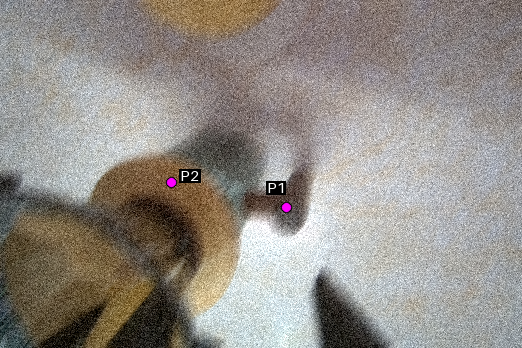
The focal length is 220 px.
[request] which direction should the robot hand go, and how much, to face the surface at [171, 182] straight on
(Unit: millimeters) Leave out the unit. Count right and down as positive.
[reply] -39, -19
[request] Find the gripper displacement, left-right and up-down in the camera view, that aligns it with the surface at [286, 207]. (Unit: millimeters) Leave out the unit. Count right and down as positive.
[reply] 26, -6
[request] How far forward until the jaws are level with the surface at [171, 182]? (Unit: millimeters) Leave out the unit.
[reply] 46
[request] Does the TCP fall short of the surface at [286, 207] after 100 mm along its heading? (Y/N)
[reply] N
